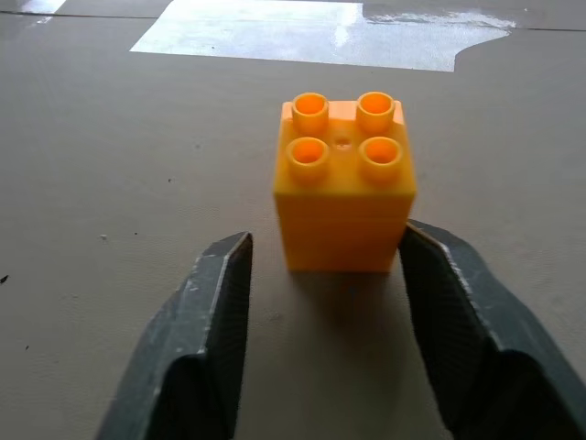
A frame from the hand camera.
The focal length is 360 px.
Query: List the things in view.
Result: Toy block, two gripper fingers, pale tape-like patch, grey surface
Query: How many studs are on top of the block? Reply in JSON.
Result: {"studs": 4}
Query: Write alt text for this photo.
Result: A yellow-orange toy block sits on a grey surface between two dark gripper fingers.
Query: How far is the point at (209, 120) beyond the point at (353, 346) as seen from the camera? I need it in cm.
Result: 6.7 cm
